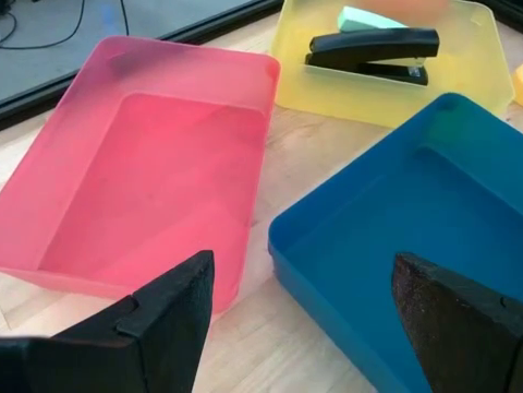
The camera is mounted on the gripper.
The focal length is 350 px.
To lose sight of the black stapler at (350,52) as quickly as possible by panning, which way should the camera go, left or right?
left
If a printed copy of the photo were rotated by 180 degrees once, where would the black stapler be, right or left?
left
